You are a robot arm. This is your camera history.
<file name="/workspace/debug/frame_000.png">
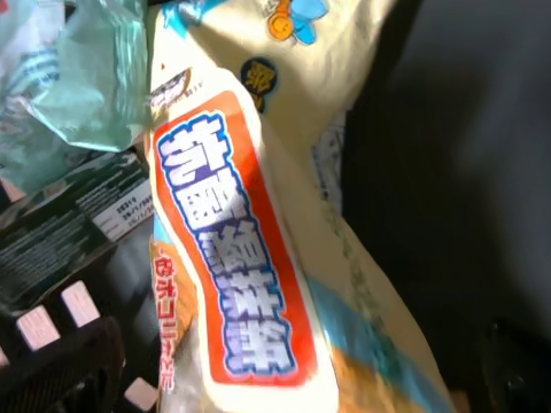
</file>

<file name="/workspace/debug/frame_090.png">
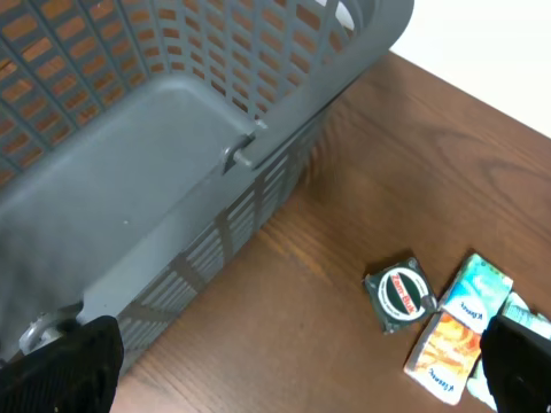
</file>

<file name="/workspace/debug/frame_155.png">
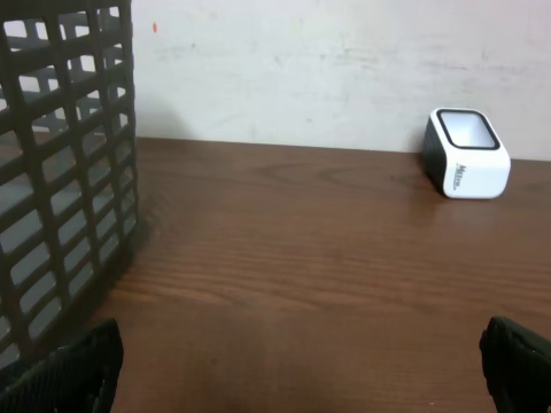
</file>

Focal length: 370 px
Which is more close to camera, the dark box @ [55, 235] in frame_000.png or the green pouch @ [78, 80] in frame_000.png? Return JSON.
{"estimate": "green pouch"}
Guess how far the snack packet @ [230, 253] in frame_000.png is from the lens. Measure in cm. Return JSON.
{"estimate_cm": 11.3}
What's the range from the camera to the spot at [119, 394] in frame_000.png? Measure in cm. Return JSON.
{"estimate_cm": 20.2}
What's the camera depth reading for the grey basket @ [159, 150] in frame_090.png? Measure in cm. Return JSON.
{"estimate_cm": 44.8}
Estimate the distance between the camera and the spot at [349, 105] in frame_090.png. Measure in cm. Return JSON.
{"estimate_cm": 50.9}
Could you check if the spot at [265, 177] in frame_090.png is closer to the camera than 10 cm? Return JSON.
{"estimate": false}
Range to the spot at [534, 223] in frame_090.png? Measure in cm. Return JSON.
{"estimate_cm": 45.0}
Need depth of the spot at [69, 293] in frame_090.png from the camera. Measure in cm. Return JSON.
{"estimate_cm": 38.7}
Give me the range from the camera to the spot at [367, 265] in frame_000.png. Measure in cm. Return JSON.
{"estimate_cm": 11.1}
